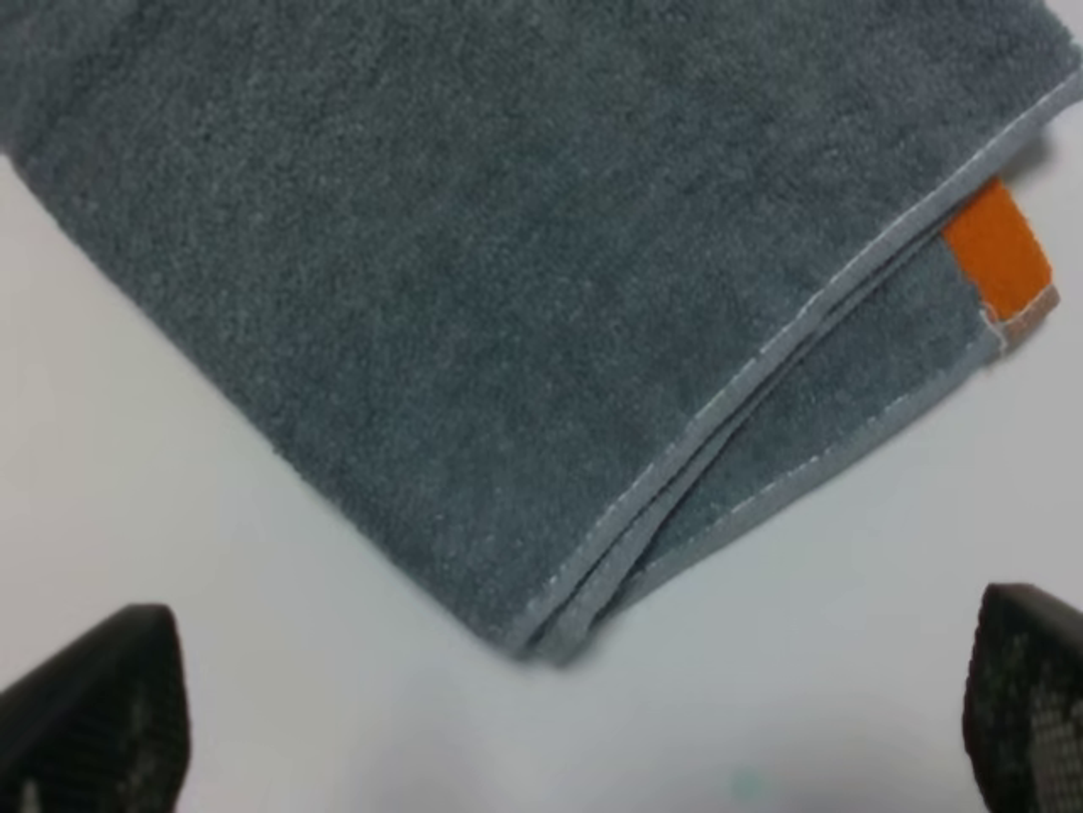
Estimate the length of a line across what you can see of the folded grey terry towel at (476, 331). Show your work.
Actual span ≈ 19.7 cm
Endpoints: (164, 331), (1029, 331)
Apparent span = 1029 - 164 = 865 px
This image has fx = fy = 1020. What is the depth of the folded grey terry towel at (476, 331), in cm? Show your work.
Depth = focal length · actual span / apparent span = 1020 · 19.7 / 865 = 23.2 cm
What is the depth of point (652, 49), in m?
0.223
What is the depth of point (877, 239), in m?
0.228
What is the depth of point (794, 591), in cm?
24.5
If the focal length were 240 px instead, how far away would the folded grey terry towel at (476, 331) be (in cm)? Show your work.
Depth = focal length · actual span / apparent span = 240 · 19.7 / 865 = 5.5 cm
